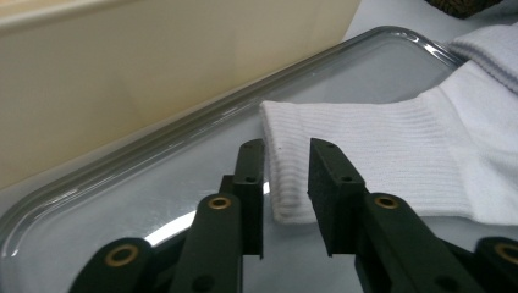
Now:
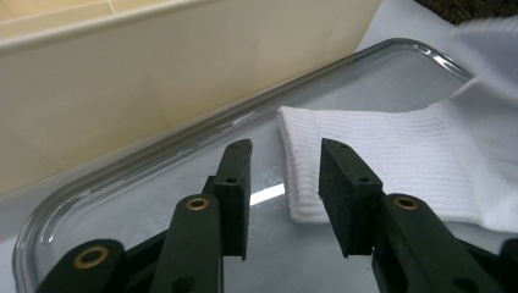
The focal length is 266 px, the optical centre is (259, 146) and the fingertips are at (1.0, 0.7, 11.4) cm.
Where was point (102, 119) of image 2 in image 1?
[67, 121]
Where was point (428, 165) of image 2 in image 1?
[417, 158]
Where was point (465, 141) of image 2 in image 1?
[455, 132]
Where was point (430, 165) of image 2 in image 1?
[419, 158]
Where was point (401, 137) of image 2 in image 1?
[389, 129]
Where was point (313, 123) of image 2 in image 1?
[297, 118]
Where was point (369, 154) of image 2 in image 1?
[356, 148]
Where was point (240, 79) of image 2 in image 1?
[218, 74]
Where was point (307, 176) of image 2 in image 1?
[290, 174]
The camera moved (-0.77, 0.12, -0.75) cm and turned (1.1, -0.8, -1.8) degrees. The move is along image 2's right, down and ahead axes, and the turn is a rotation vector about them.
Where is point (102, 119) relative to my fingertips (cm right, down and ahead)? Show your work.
In image 1: (67, 121)
Lens distortion: small
With the camera's turn undone = (67, 121) rotated by (-1.1, 0.8, 1.8) degrees = (74, 120)
Disparity in x = 74 - 102 = -28 px
Pixels from centre = 74 - 259 = -185 px
Depth = (focal length * move right - pixels from centre * move ahead) / disparity = (266 * (-0.77) - (-185) * (-0.75)) / (-28) = (-204.82 - 138.75) / (-28) = -343.57 / (-28) = 12.3 cm
Right of the camera = (x - centre x) * depth / focal length = (102 - 259) * 12.3 / 266 = -7.3 cm
Down from the camera = (y - centre y) * depth / focal length = (119 - 146) * 12.3 / 266 = -1.2 cm
Offset = (right, down, depth) - fingertips = (-7.3, -1.2, 12.3) - (1.0, 0.7, 11.4) = (-8.3, -1.9, 0.9) cm
Between the fingers? no
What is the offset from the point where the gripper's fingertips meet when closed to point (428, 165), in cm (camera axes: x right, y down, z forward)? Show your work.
In image 1: (417, 158)
Lens distortion: small
With the camera's turn undone = (417, 158) rotated by (-1.1, 0.8, 1.8) degrees = (422, 168)
Disparity in x = 422 - 428 = -6 px, too small to triangulate
Depth ~ 14.3 cm
Right of the camera = (x - centre x) * depth / focal length = (428 - 259) * 14.3 / 266 = 9.1 cm
Down from the camera = (y - centre y) * depth / focal length = (165 - 146) * 14.3 / 266 = 1.0 cm
Offset = (right, down, depth) - fingertips = (9.1, 1.0, 14.3) - (1.0, 0.7, 11.4) = (8.1, 0.3, 2.9) cm
Between the fingers? no
